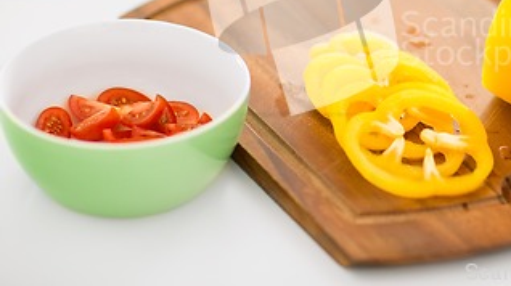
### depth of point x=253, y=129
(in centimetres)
97.7

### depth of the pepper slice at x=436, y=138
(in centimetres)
95.2

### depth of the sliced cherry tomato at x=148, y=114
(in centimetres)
92.8

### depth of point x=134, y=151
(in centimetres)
87.3

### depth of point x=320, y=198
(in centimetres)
92.6

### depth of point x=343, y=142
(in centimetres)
95.3

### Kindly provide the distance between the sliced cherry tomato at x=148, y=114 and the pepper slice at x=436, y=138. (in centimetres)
15.5

